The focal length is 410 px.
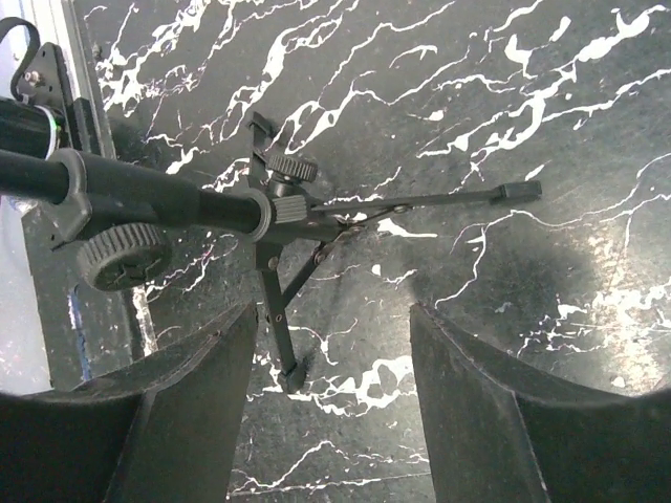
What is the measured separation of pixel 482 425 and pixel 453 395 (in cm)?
1.8

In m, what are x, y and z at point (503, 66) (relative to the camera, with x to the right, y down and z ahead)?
(0.085, -0.096, 0.207)

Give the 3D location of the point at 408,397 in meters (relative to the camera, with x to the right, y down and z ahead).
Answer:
(0.040, 0.078, 0.226)

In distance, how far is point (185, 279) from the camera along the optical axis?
0.310 meters

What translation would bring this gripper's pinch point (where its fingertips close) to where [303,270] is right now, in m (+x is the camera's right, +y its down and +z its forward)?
(-0.017, -0.011, 0.087)

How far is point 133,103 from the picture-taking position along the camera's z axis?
1.132 ft

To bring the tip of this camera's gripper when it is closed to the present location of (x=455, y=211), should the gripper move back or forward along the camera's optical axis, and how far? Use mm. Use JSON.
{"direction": "forward", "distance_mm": 68}

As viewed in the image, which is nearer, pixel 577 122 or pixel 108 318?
pixel 577 122

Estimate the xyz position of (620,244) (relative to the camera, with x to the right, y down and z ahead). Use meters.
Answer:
(0.127, -0.005, 0.182)

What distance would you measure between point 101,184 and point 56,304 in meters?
0.359

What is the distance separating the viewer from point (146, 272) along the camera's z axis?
11.4cm

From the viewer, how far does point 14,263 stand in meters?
0.432

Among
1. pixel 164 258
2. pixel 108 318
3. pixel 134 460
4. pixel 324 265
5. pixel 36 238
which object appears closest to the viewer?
pixel 134 460

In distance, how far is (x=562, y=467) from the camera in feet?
0.183

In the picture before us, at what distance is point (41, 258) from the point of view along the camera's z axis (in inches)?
15.96

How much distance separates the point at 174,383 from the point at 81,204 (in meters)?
0.054

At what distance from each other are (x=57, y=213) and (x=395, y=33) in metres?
0.206

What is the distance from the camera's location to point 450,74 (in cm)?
22.0

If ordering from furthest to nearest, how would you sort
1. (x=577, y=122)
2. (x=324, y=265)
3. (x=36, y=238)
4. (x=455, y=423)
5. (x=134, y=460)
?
(x=36, y=238), (x=324, y=265), (x=577, y=122), (x=455, y=423), (x=134, y=460)

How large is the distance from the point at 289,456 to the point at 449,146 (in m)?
0.212

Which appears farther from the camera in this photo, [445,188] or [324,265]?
[324,265]

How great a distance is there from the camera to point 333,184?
252mm

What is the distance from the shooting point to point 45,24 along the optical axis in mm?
416

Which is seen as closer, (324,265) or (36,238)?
(324,265)

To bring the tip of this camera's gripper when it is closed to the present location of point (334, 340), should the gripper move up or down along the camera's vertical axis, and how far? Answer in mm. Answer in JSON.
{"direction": "down", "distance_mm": 31}

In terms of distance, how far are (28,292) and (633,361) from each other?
0.505 m

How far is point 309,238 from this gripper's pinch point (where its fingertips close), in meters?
0.058
